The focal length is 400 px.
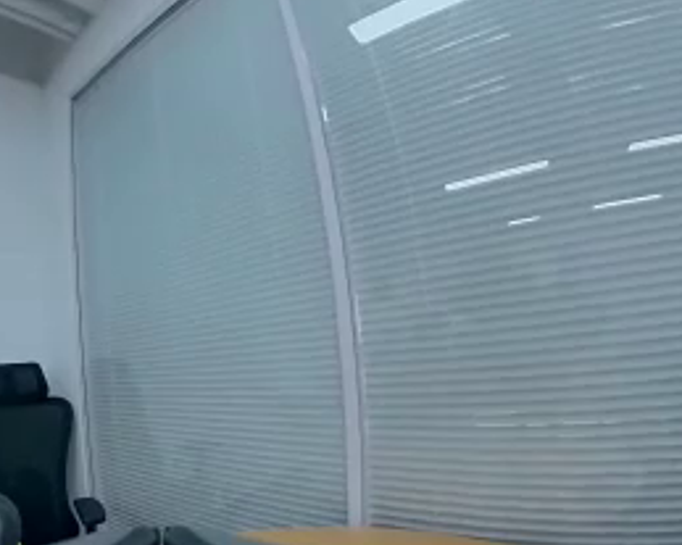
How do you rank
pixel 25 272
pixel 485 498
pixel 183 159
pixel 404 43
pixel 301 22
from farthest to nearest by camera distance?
pixel 25 272 > pixel 183 159 > pixel 301 22 > pixel 404 43 > pixel 485 498

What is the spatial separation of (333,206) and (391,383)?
41.4 cm

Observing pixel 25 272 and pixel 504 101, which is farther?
pixel 25 272

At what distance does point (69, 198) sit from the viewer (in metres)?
1.426

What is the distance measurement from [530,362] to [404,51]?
2.320 ft

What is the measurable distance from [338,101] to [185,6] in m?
0.783

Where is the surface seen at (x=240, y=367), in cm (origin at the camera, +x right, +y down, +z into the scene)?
(-25.5, 25.2, 103.0)

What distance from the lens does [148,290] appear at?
1.194 meters

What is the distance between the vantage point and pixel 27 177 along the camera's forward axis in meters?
1.446

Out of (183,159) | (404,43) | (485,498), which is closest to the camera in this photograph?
(485,498)

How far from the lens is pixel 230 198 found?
1105 millimetres

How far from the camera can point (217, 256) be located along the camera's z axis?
109.9 cm

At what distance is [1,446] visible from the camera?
0.990 metres

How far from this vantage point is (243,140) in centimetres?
110.6

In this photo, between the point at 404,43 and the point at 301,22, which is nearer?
the point at 404,43

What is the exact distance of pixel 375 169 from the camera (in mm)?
950

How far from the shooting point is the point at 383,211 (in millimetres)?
935

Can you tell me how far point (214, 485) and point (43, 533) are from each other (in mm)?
768

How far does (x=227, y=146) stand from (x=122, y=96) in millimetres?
645

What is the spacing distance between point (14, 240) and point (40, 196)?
11.01 inches

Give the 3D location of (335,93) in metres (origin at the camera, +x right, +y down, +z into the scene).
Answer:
(0.008, -0.439, 1.004)

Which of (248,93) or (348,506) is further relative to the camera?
(248,93)

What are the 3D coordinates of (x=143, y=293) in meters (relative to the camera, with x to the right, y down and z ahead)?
(-0.638, 0.061, 1.208)
